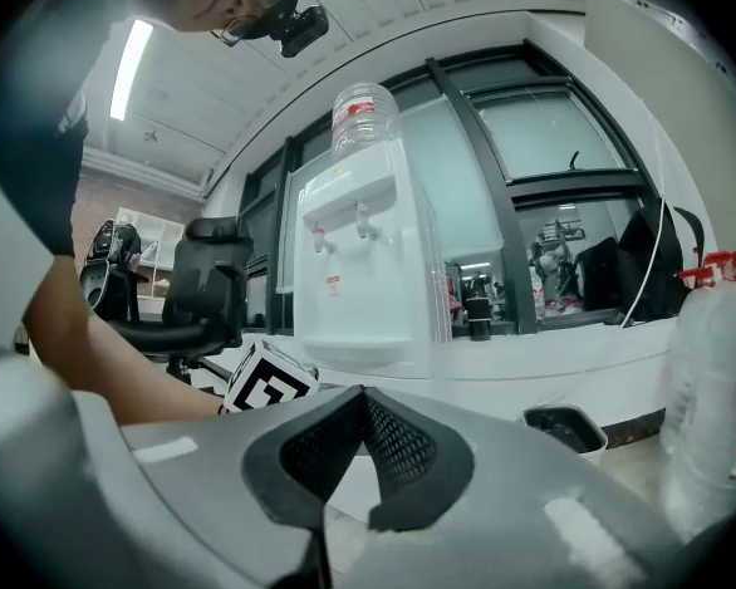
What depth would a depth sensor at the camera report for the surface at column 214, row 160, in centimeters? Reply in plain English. Looks like 197 cm.
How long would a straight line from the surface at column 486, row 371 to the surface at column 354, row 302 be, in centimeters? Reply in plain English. I get 44 cm.
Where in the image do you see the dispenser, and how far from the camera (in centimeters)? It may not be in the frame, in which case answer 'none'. column 364, row 268, 35 cm
